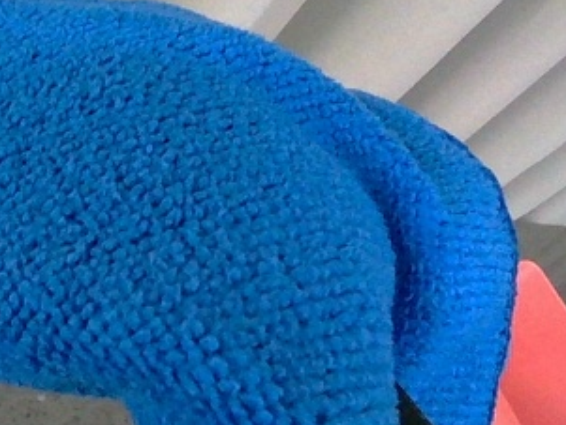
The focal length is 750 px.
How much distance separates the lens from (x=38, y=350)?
0.07 metres

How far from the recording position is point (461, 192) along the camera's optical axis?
0.12 meters

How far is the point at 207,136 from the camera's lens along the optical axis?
0.08 metres

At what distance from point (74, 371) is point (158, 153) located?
0.03 metres

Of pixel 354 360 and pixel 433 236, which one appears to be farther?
pixel 433 236

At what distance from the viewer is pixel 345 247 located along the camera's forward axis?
7.8 cm

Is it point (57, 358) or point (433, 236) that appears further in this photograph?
point (433, 236)

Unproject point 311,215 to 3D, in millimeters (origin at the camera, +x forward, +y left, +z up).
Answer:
(78, -3, 0)

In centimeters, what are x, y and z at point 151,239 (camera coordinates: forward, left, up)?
(7.4, 1.3, -0.3)

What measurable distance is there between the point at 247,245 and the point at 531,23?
0.58 meters

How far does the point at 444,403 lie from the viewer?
11.0 centimetres

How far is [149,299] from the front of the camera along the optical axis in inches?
2.78

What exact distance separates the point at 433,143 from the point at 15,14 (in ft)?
0.22

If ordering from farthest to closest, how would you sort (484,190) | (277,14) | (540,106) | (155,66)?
(540,106) > (277,14) > (484,190) > (155,66)

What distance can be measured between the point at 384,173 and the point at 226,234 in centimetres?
3.7

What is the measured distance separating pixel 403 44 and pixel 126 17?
0.48 metres

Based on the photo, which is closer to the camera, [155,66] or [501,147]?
[155,66]

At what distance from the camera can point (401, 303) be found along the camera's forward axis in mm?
106

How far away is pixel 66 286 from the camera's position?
7.3cm

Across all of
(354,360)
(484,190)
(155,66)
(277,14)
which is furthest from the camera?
(277,14)

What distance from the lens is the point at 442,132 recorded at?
127 millimetres

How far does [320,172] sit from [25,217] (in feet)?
0.11

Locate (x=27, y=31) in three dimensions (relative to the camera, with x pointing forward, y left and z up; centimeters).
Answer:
(9.6, 3.3, 2.4)
